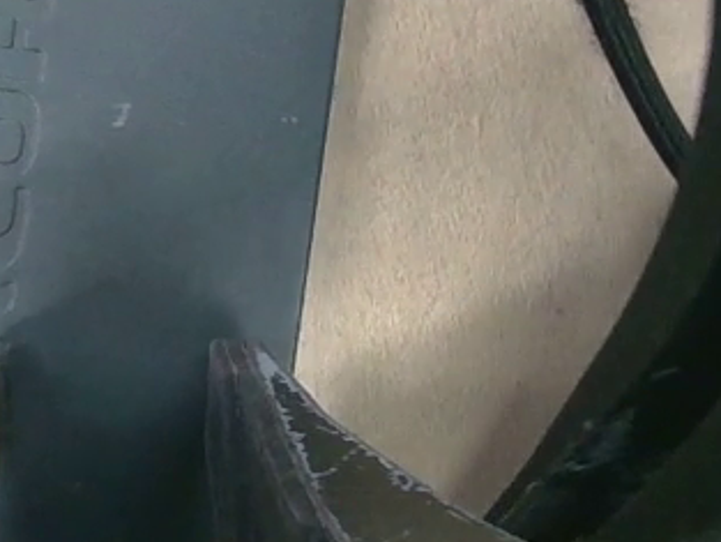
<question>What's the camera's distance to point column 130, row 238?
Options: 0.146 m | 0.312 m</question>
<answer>0.146 m</answer>
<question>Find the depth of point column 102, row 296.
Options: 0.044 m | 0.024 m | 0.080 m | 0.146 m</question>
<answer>0.146 m</answer>
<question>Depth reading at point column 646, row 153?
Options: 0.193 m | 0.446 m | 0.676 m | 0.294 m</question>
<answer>0.193 m</answer>
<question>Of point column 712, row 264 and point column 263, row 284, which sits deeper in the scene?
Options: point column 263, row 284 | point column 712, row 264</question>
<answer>point column 263, row 284</answer>
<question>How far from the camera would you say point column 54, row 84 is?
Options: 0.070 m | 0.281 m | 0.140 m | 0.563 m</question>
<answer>0.140 m</answer>
